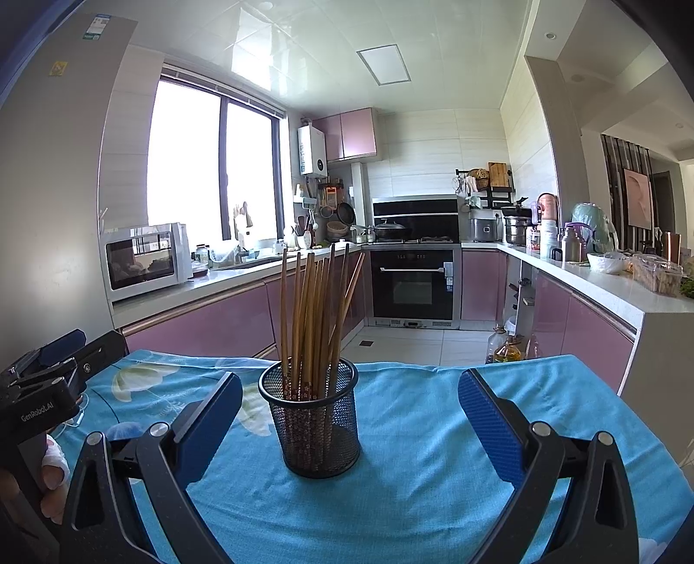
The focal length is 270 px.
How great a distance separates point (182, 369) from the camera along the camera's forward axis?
0.427 meters

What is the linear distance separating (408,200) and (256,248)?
163.7 cm

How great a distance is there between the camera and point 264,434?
28.1 centimetres

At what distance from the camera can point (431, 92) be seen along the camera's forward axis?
74.35 inches

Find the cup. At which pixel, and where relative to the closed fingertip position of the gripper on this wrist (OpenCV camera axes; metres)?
[312, 418], offset (-0.030, 0.059, 0.069)

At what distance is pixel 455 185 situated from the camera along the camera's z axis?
8.065 feet

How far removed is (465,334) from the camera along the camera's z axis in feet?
7.245

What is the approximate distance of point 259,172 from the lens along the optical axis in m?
2.133

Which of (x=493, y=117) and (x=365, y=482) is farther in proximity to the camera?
(x=493, y=117)

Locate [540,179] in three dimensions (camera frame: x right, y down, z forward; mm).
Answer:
(1413, -890, 1437)

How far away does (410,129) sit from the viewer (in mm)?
2458

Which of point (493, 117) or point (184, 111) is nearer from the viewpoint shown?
point (184, 111)

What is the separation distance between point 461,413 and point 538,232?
166.6cm

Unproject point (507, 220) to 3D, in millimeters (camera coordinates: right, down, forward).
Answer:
(1243, -626, 1754)

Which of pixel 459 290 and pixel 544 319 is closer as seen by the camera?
pixel 544 319

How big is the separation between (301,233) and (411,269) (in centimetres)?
106.2

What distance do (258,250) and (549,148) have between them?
7.233ft

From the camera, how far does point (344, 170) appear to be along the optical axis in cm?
282.9
